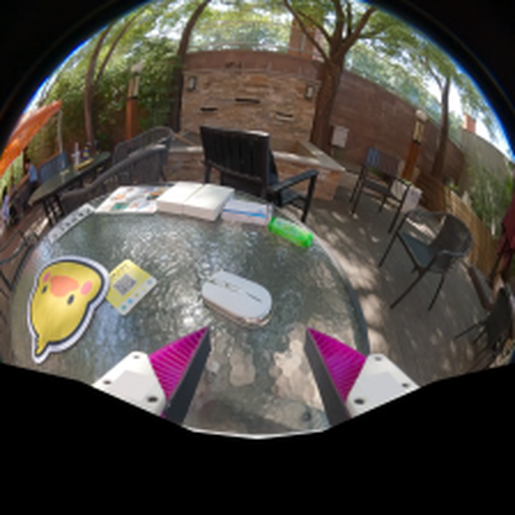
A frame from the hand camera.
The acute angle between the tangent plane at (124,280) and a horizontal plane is 1°.
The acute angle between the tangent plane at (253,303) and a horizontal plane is 7°.
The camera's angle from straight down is 48°.
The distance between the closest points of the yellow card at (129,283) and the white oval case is 8.2 centimetres.
